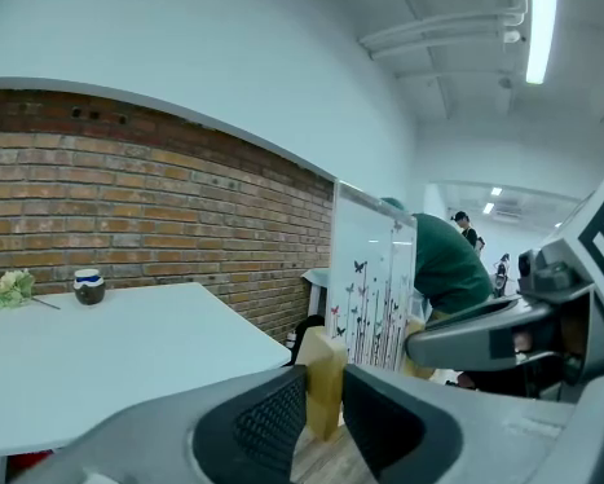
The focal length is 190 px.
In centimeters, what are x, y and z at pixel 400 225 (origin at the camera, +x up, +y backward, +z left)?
(1.3, -13.0, -7.0)

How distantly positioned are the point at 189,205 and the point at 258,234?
39.3 centimetres

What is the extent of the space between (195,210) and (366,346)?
3.065 ft

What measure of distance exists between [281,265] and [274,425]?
118.8 cm

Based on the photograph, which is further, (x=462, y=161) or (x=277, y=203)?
(x=462, y=161)

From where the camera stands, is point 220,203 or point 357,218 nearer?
point 357,218

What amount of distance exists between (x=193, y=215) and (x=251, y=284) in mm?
485

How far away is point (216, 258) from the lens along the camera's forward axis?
0.944 m

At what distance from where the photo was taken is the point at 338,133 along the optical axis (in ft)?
4.218

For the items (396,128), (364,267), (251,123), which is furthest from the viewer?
(396,128)

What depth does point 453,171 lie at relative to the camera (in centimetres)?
218.7

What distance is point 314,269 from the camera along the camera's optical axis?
1.445 meters

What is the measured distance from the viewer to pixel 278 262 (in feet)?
4.024

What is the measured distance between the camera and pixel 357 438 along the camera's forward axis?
72 millimetres

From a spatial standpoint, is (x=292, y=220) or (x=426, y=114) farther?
(x=426, y=114)

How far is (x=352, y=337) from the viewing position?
10.6 cm

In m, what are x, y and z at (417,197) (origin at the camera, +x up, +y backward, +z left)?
(0.685, -2.514, -1.625)

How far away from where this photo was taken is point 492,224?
3.902 metres

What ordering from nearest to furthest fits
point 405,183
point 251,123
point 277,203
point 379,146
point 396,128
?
point 251,123, point 277,203, point 379,146, point 396,128, point 405,183

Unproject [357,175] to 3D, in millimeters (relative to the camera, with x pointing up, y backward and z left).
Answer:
(548, -1521, -437)

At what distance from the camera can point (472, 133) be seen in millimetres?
1996

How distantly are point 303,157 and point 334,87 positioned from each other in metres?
0.631

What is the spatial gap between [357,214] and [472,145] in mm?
3250
